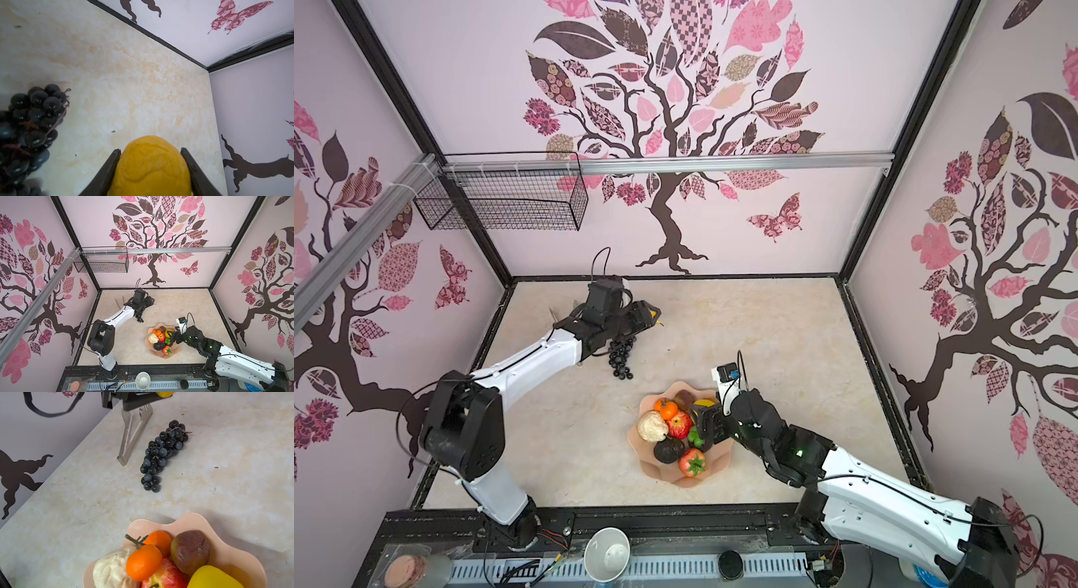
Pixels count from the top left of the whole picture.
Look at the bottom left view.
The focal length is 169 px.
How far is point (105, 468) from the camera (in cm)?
49.2
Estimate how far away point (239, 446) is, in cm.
37.1
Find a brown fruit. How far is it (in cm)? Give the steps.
Position in the image: (190, 550)
Edge pixels: (175, 564), (206, 536)
Apparent span = √((206 - 175)² + (564 - 536)²) = 42 px
Real span ≈ 5.3 cm
Depth = focal length × real span / apparent span = 169 × 5.3 / 42 = 21.3 cm
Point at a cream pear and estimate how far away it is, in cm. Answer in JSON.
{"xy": [113, 577], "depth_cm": 19.8}
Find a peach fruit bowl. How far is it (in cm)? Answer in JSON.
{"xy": [188, 519], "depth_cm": 24.4}
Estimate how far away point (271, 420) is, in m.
0.382
